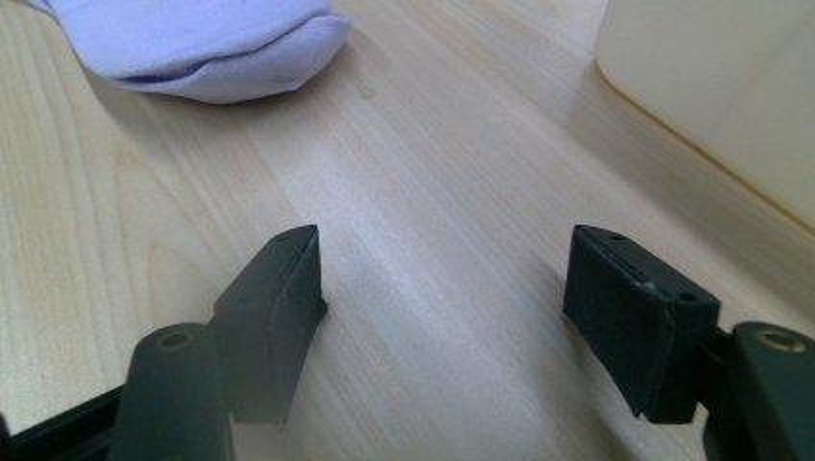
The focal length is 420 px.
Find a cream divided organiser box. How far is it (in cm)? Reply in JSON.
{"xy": [708, 60], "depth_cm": 11.2}
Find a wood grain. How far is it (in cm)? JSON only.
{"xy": [460, 143], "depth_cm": 13.6}
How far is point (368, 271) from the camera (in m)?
0.113
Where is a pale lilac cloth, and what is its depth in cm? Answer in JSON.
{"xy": [220, 52], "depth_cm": 11.9}
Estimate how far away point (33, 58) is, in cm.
15.9
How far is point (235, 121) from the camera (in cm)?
14.2
